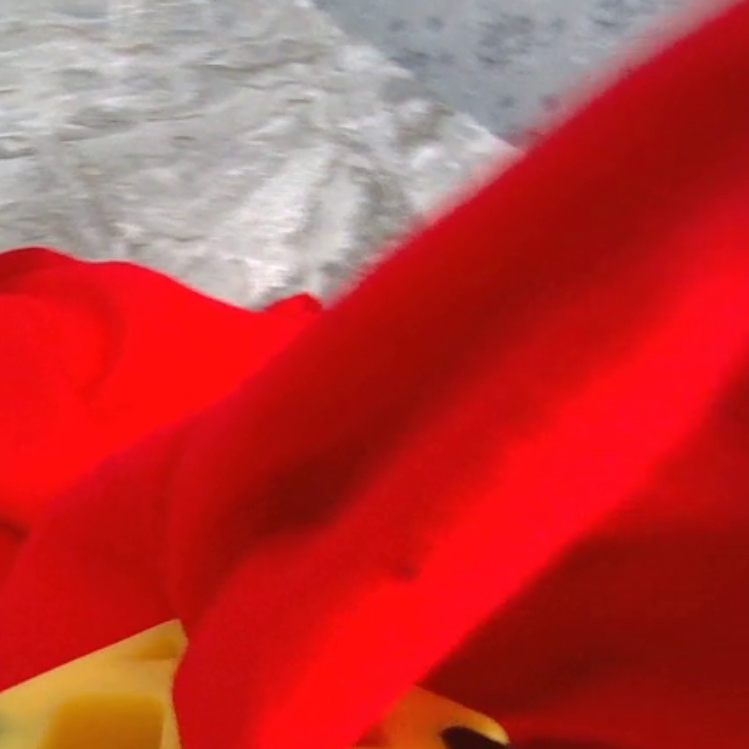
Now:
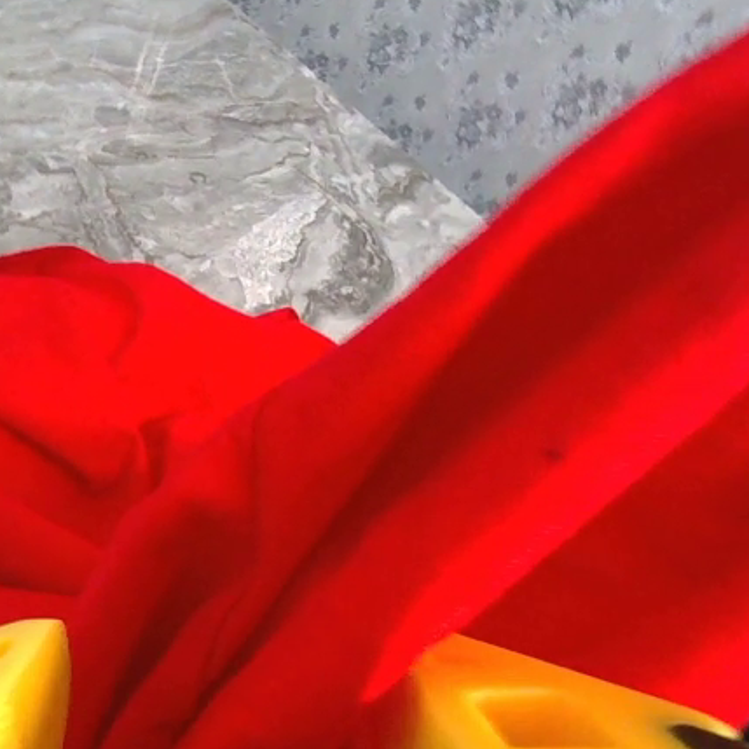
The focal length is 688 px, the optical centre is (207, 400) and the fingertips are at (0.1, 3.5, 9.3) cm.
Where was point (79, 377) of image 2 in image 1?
[45, 425]
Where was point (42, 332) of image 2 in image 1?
out of view
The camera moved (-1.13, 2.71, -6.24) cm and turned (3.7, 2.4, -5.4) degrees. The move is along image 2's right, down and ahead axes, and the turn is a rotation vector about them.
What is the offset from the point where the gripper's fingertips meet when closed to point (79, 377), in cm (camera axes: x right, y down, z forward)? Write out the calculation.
Match in image 1: (45, 425)
Lens distortion: small
Without the rotation = (45, 425) rotated by (-3.7, -2.4, 5.4) degrees = (10, 453)
Parallax in y = 453 − 377 = 76 px
Pixels from centre = 453 − 400 = 53 px
Depth = (focal length × move down − pixels from centre × move ahead) ÷ parallax = (688 × 2.71 − 53 × (-6.24)) ÷ 76 = (1864.48 − (-330.72)) ÷ 76 = 2195.2 ÷ 76 = 28.9 cm
Right of the camera = (x − centre x) × depth ÷ focal length = (79 − 207) × 28.9 ÷ 688 = -5.4 cm
Down from the camera = (y − centre y) × depth ÷ focal length = (377 − 400) × 28.9 ÷ 688 = -1.0 cm
Offset = (right, down, depth) − fingertips = (-5.4, -1.0, 28.9) − (0.1, 3.5, 9.3) = (-5.5, -4.5, 19.6) cm
Between the fingers? no
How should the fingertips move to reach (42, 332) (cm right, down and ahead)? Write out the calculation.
Match in image 1: out of view, so can't triangulate
Depth by eye ≈ 30.4 cm
Right of the camera = (x − centre x) × depth ÷ focal length = (42 − 207) × 30.4 ÷ 688 = -7.3 cm
Down from the camera = (y − centre y) × depth ÷ focal length = (332 − 400) × 30.4 ÷ 688 = -3.0 cm
Offset = (right, down, depth) − fingertips = (-7.3, -3.0, 30.4) − (0.1, 3.5, 9.3) = (-7.4, -6.5, 21.1) cm
Between the fingers? no
